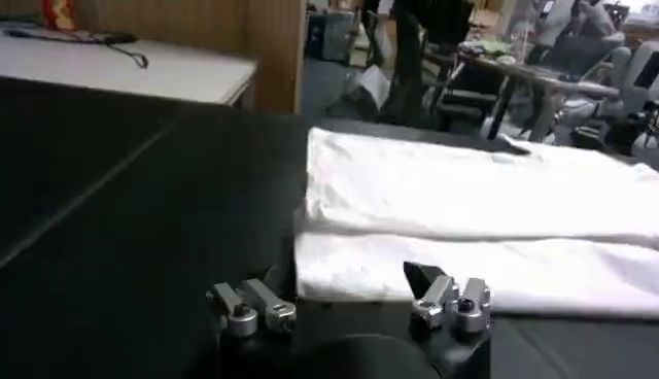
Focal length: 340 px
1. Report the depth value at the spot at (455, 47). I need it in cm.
The camera is 222.6 cm from the spot at (455, 47).
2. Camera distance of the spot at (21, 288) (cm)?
About 21.9 cm from the camera.
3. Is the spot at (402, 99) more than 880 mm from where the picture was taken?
Yes.
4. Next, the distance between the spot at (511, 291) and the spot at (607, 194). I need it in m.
Around 0.304 m, point to point.
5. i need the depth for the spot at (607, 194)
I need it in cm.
Close to 44.1 cm.
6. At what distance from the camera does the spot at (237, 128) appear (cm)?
The camera is 50.8 cm from the spot at (237, 128).
